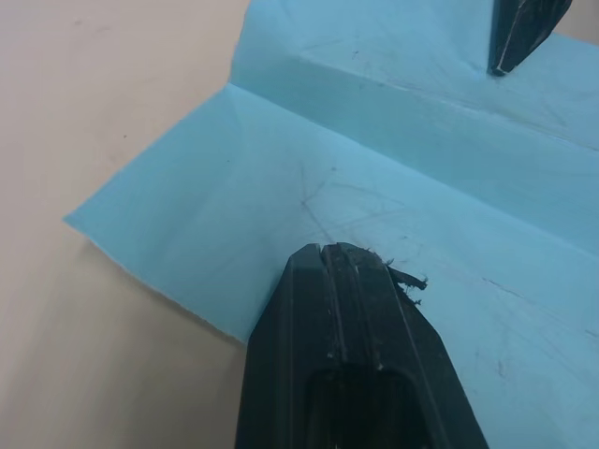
What's the 3D distance the blue paper seen at column 281, row 179 to point column 253, row 118? Answer in inches. Reply in plain English.
Answer:
As the crow flies, the blue paper seen at column 281, row 179 to point column 253, row 118 is 0.9 inches.
The blue paper seen at column 281, row 179 is further than point column 94, row 352 by how much? Answer in inches. Reply in plain English.
Answer:
Depth-wise, the blue paper seen at column 281, row 179 exceeds point column 94, row 352 by 0.9 inches.
What is the direct line distance between point column 461, row 86 and point column 215, row 293? Answer in inches. Reply in plain English.
Answer:
In the real scene, point column 461, row 86 and point column 215, row 293 are separated by 3.9 inches, point to point.
I need to know: is point column 126, row 257 over 6 inches from the camera? Reply YES or NO.
Answer:
NO.
What is the depth value of point column 461, row 86? Answer in inches. Reply in plain English.
Answer:
The distance from the camera to point column 461, row 86 is 4.6 inches.
How far from point column 94, row 352 is point column 240, row 310? Answer in inches. Reply in plain English.
Answer:
The estimated distance from point column 94, row 352 to point column 240, row 310 is 1.4 inches.
which one closer to camera, point column 253, row 118 or point column 240, row 310? Reply in plain English.
Answer:
Of the two, point column 253, row 118 and point column 240, row 310, the one nearest the camera is point column 240, row 310.
Distance of point column 215, row 293 from the lens? Answer in inches. Reply in plain English.
Answer:
The camera sees point column 215, row 293 at a depth of 3.4 inches.
